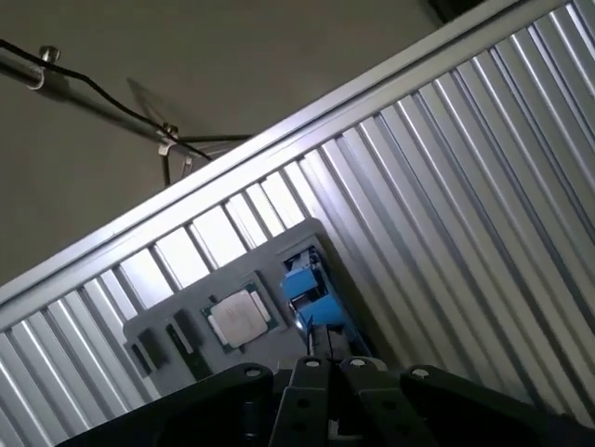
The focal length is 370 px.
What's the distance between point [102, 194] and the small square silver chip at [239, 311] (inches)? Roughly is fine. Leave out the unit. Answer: 40
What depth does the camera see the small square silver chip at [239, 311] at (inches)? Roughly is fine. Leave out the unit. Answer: 12
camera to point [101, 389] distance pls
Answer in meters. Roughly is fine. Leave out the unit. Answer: 0.34
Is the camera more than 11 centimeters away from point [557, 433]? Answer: no
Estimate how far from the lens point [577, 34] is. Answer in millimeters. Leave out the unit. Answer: 329
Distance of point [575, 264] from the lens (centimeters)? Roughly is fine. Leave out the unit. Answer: 33
